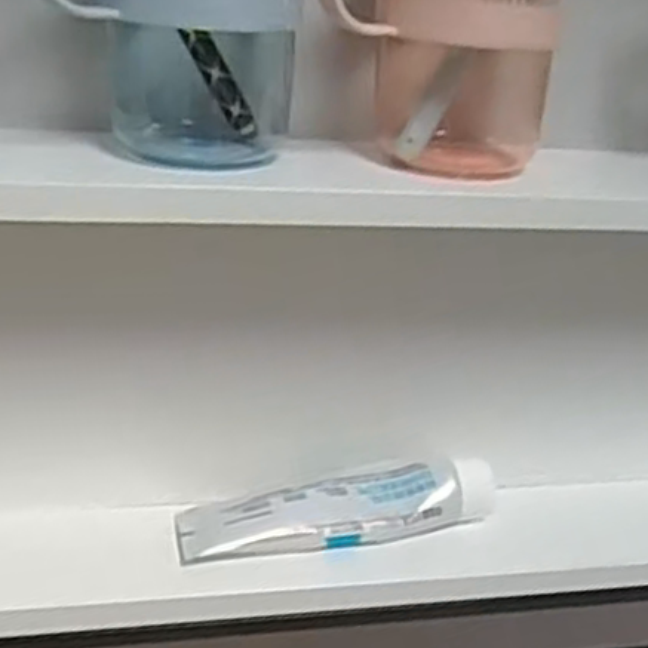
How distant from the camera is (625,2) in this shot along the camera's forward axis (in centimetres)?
52.0

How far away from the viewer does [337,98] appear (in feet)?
1.718

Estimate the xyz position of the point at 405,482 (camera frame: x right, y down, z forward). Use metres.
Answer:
(0.043, 0.083, 0.544)

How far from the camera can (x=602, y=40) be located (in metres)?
0.524

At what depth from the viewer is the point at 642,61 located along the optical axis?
532 mm

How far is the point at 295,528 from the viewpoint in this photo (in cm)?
51.9

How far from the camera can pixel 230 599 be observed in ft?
1.657

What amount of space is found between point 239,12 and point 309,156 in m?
0.077

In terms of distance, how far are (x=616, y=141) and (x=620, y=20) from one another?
6.1cm

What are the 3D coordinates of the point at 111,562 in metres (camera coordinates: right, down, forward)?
(-0.103, 0.117, 0.515)

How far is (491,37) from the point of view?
464 mm

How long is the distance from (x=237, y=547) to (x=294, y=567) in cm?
2.9

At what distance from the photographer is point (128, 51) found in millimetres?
459

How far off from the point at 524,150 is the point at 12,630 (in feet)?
1.054

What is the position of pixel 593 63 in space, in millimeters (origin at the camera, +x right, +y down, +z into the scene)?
(136, -131, 526)

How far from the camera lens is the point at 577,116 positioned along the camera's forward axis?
53.2 centimetres

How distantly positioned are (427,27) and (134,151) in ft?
0.459

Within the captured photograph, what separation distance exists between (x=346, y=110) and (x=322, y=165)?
53 millimetres
